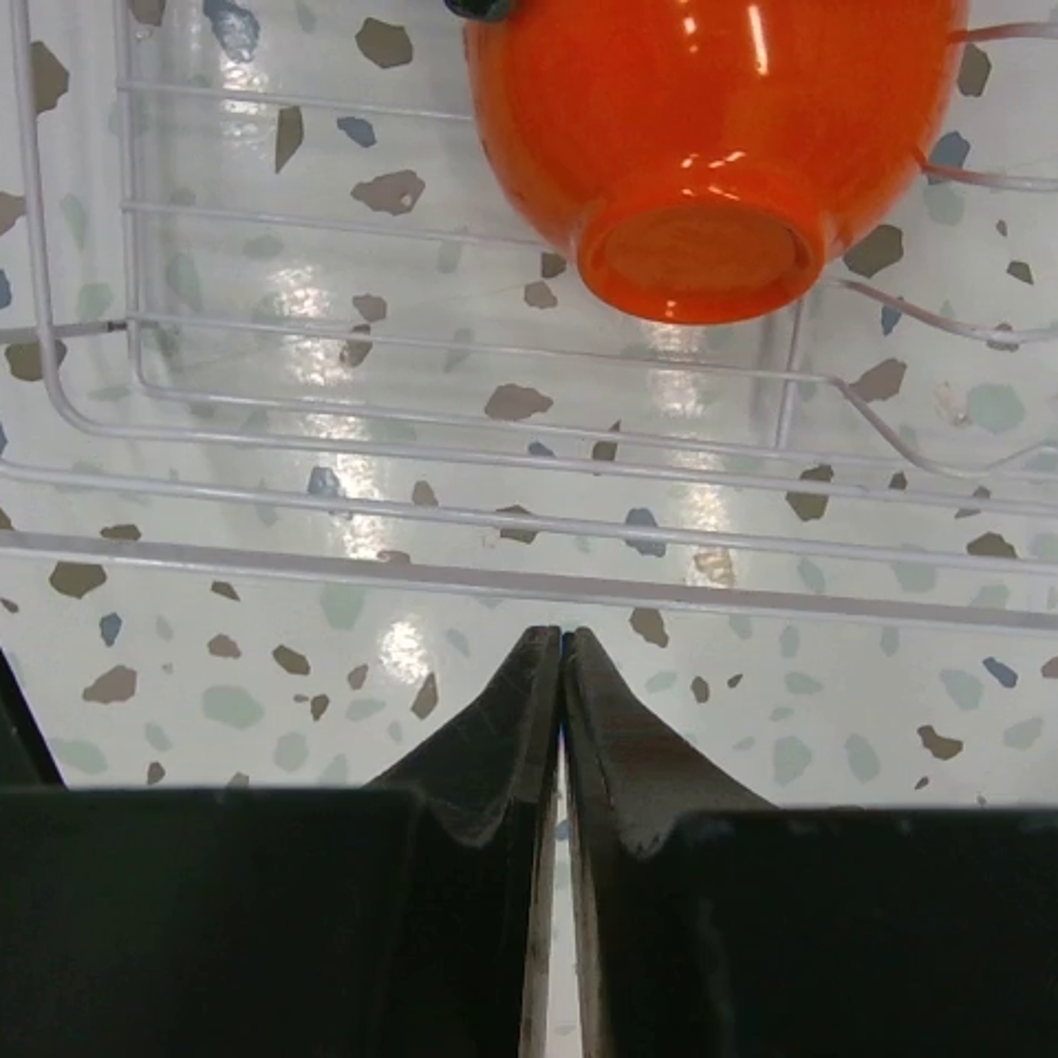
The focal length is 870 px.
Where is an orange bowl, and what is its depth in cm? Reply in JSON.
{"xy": [704, 148], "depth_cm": 15.9}
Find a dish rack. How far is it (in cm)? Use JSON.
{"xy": [825, 505], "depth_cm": 28.9}
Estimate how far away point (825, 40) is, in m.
0.153
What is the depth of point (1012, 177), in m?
0.260
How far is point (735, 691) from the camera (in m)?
0.307
